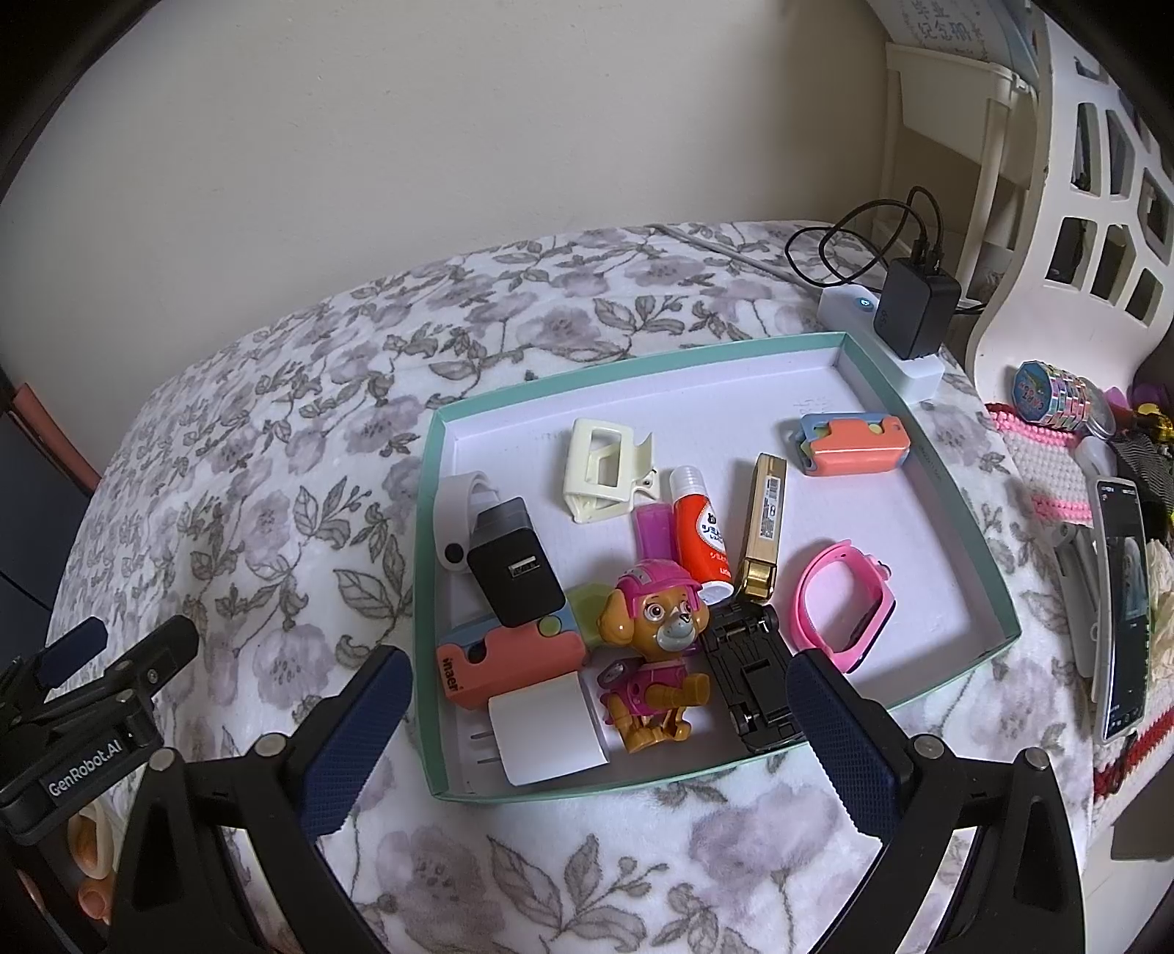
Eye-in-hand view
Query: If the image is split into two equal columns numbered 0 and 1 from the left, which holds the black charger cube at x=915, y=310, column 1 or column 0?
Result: column 1
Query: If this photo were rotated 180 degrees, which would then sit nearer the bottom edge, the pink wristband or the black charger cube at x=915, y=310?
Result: the black charger cube
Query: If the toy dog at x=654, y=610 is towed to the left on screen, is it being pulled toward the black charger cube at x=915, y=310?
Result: no
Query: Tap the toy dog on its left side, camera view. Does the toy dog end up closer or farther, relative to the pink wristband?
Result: closer
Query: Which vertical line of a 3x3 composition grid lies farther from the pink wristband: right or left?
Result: left
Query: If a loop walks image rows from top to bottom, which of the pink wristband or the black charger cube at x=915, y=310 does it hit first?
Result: the black charger cube
